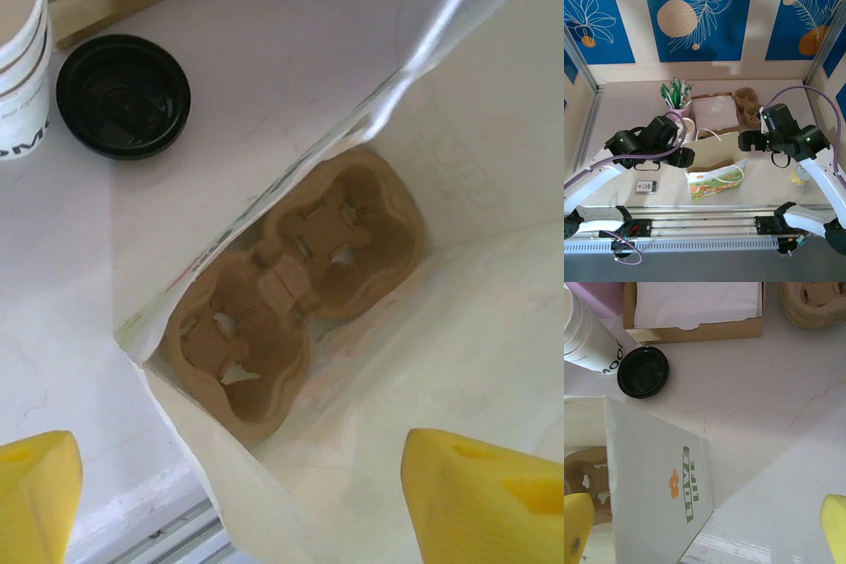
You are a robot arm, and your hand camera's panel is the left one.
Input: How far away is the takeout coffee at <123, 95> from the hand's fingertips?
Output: 30.2 cm
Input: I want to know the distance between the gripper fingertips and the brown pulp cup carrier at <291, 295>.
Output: 23.4 cm
